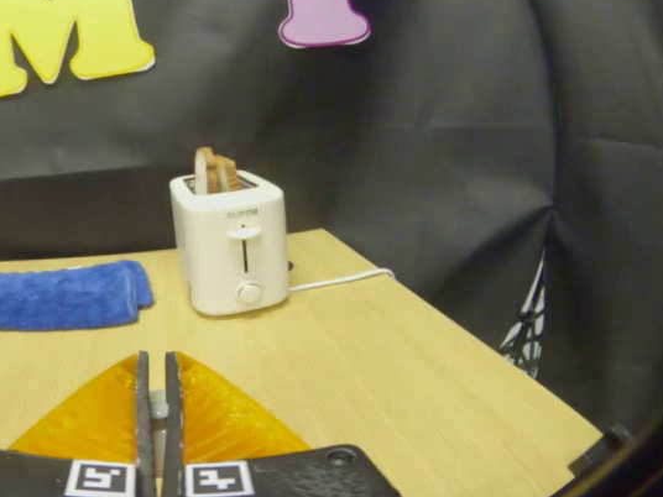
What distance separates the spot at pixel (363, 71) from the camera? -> 0.610 m
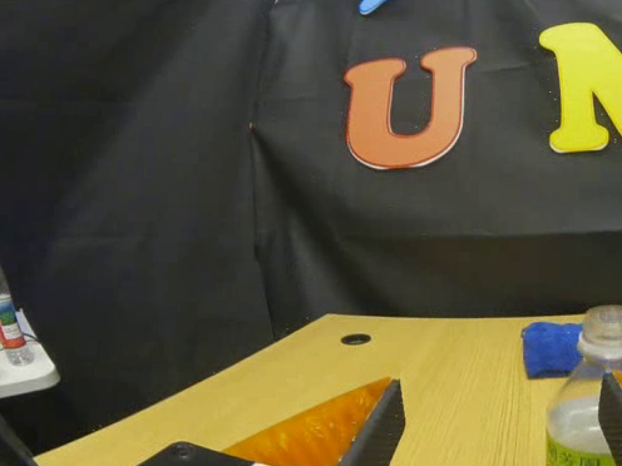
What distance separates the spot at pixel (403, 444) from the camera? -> 0.314 m
